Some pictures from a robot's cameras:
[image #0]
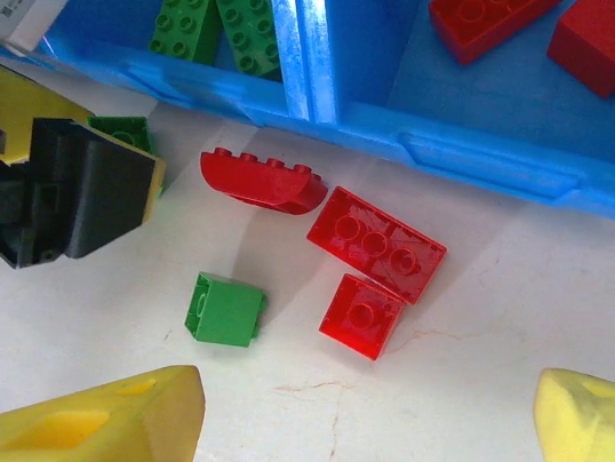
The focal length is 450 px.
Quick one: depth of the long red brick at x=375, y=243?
22.2 centimeters
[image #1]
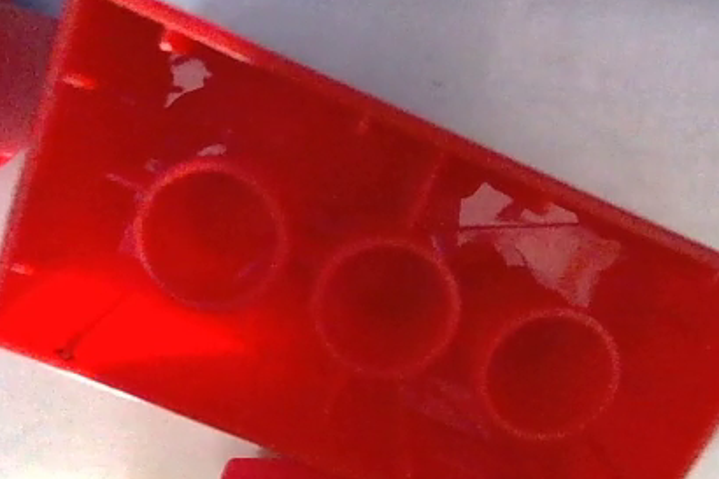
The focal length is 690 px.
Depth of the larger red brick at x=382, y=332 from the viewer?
6.2 centimeters
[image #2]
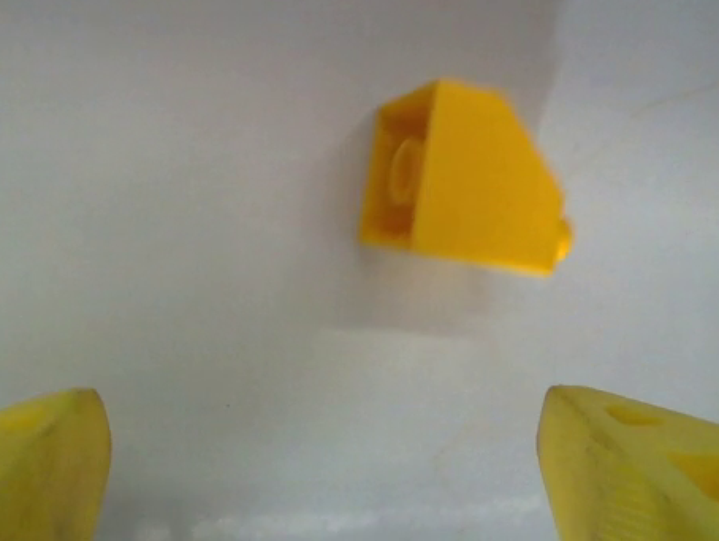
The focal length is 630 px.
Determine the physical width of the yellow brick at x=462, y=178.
4.1 centimeters
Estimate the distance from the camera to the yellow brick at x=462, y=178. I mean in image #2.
11.1 centimeters
